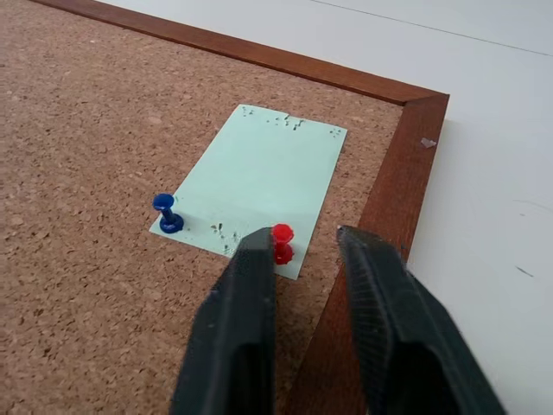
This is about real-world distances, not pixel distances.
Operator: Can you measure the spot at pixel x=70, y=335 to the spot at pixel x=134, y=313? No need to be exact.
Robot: From the spot at pixel x=70, y=335 to the spot at pixel x=134, y=313 it is 16 mm.
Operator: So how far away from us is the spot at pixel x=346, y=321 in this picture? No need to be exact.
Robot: From the lens, the spot at pixel x=346, y=321 is about 91 mm away.
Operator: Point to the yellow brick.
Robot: I don't see the yellow brick anywhere in the frame.
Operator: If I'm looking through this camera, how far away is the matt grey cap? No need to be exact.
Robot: I don't see the matt grey cap anywhere in the frame.
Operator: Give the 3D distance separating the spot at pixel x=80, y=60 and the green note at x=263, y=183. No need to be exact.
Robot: The direct distance between the spot at pixel x=80, y=60 and the green note at x=263, y=183 works out to 126 mm.
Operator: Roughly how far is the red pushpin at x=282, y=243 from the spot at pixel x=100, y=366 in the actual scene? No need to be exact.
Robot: Between the red pushpin at x=282, y=243 and the spot at pixel x=100, y=366, the distance is 56 mm.
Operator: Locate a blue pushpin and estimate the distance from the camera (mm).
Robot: x=166, y=213, 104 mm
